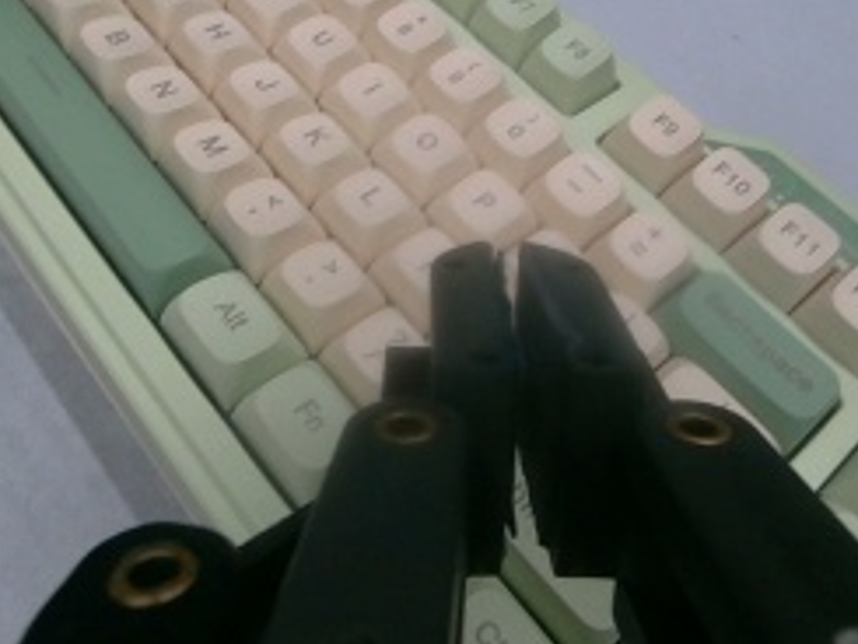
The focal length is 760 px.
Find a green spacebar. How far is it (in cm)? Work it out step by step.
Position in the image: (141, 225)
Opposite edges: (23, 135), (90, 84)
Span in pixels = √((90 − 23)² + (135 − 84)²) = 84 px
Physical span ≈ 1.7 cm
Distance = focal length × physical span / span in pixels = 760 × 1.7 / 84 = 15.4 cm
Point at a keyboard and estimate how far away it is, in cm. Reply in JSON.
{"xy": [257, 92], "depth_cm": 16.3}
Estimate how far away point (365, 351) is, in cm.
13.4
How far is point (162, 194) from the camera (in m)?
0.147
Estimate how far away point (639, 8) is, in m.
0.261
